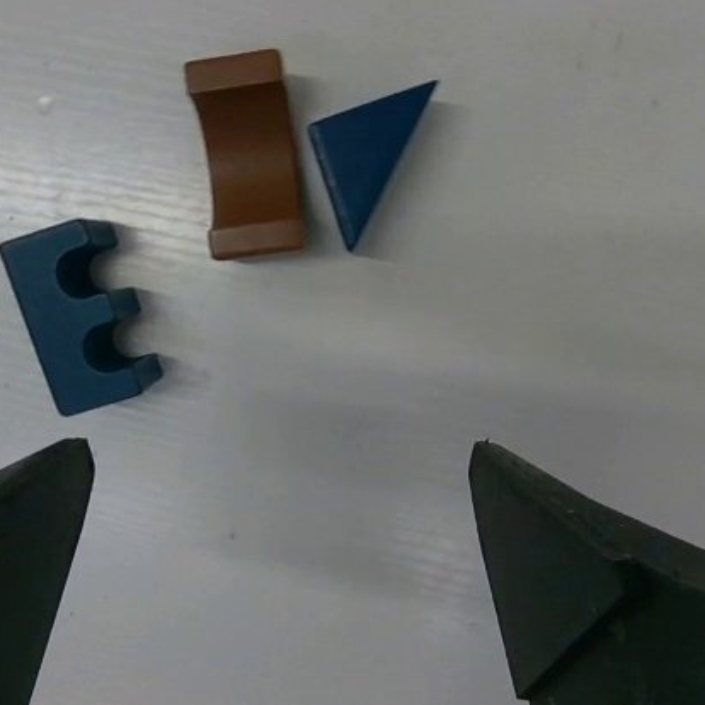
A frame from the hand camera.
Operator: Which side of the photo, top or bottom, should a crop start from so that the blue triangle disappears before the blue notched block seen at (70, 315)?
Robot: Top.
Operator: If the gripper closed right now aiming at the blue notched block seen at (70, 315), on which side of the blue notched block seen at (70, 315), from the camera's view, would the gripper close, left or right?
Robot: Right.
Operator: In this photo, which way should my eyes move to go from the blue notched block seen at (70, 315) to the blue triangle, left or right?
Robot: Right.
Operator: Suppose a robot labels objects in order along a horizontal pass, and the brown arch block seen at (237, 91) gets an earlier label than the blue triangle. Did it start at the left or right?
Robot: Left.
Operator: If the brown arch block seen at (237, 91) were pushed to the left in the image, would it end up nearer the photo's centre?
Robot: No.
